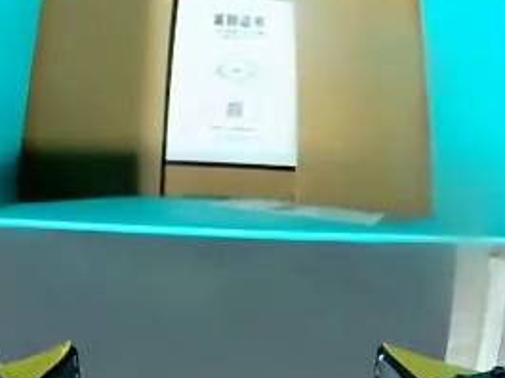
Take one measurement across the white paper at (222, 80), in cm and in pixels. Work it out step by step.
Physical span: about 11.1 cm
Endpoints: (170, 80), (294, 80)
Span in the image = 294 - 170 = 124 px
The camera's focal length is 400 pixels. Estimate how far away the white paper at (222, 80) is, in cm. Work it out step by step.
Depth = focal length * physical span / span in the image = 400 * 11.1 / 124 = 35.8 cm
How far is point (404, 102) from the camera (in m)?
0.343
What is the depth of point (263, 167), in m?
0.347
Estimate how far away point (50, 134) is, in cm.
34.2
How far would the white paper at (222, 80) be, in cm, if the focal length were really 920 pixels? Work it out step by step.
Depth = focal length * physical span / span in the image = 920 * 11.1 / 124 = 82.4 cm
